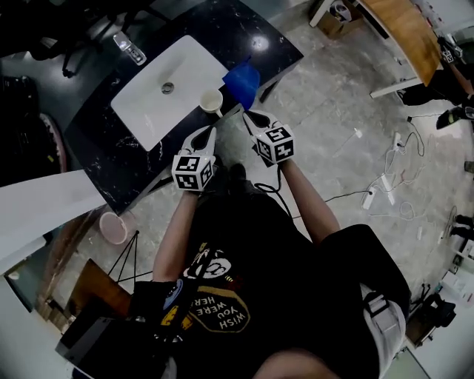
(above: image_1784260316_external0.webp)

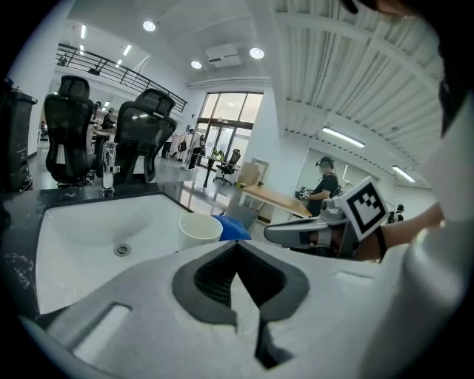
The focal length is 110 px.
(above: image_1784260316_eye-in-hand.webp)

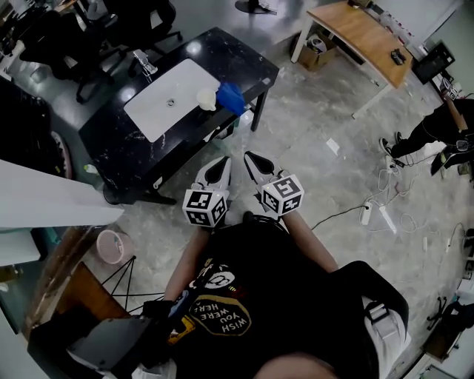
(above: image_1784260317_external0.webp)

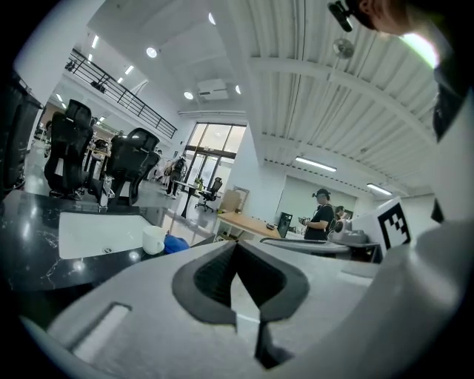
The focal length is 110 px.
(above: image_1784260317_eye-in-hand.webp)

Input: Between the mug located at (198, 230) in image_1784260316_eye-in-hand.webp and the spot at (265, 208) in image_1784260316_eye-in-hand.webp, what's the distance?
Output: 3.09 metres
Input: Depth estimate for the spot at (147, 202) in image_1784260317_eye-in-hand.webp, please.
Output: 2.31 metres
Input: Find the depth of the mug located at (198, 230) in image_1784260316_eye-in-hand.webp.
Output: 0.21 metres
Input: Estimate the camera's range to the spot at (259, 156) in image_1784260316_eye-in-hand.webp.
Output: 4.24 metres
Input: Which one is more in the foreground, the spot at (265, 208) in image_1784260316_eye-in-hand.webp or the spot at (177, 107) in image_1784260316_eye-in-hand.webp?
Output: the spot at (265, 208) in image_1784260316_eye-in-hand.webp
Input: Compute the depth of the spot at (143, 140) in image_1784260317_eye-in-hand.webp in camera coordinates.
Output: 0.80 metres
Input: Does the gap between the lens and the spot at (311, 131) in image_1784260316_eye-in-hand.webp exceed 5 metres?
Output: no
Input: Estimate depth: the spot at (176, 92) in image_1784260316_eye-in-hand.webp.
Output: 4.18 metres
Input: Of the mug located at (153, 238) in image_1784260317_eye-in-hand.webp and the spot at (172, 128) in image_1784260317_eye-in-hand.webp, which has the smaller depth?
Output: the mug located at (153, 238) in image_1784260317_eye-in-hand.webp
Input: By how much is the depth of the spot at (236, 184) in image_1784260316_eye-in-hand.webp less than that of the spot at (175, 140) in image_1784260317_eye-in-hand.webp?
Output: 1.37 metres
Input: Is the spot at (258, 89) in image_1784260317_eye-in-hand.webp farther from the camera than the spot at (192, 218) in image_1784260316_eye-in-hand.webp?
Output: yes
